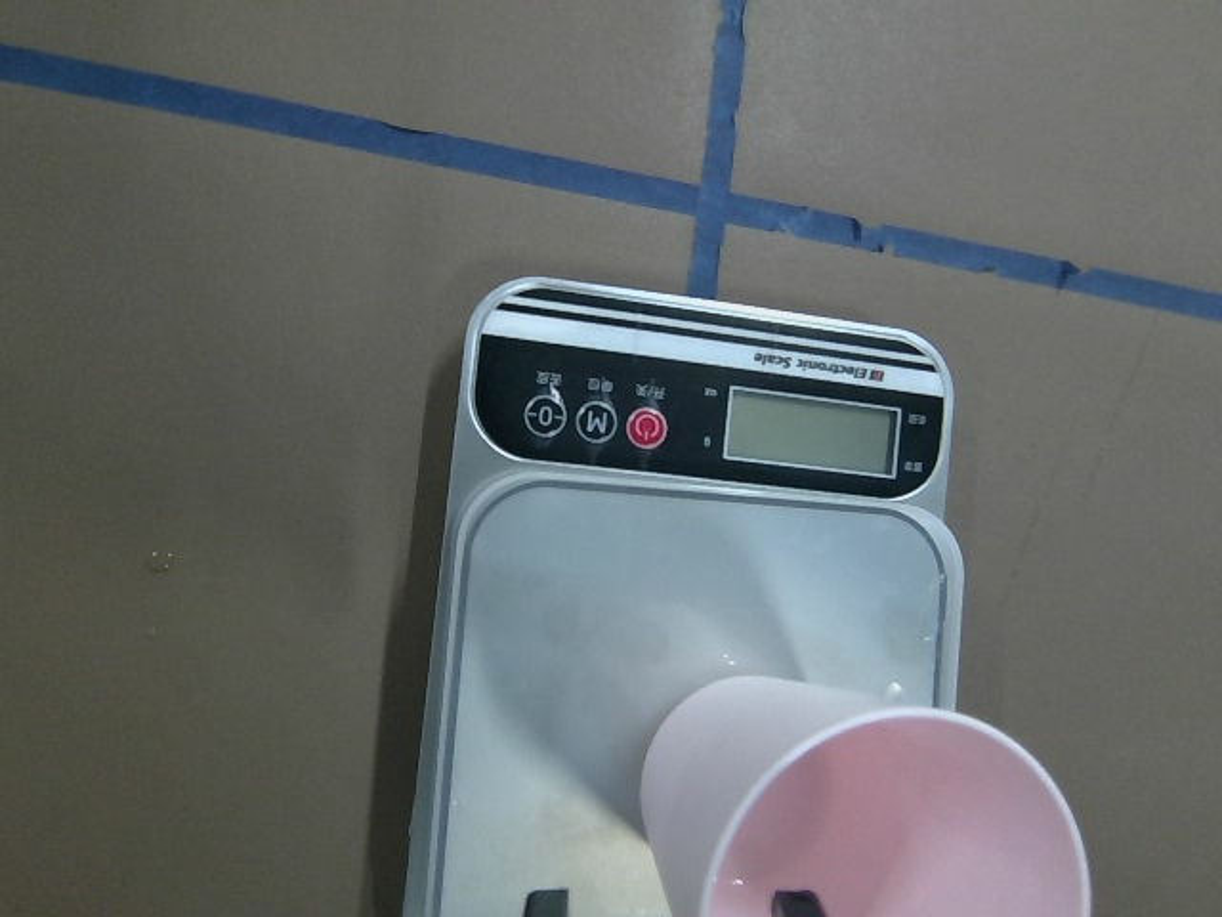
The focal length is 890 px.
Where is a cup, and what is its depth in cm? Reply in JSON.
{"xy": [739, 820], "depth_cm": 16.8}
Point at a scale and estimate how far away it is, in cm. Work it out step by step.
Location: (697, 486)
Opposite edges: (439, 593), (957, 651)
Size in pixels = sqrt((957 - 439)**2 + (651 - 593)**2) = 521 px
True size ~ 15.0 cm
Depth = focal length * true size / size in pixels = 890 * 15.0 / 521 = 25.6 cm
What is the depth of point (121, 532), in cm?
24.4
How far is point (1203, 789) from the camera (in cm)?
31.3
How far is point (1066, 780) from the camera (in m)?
0.301
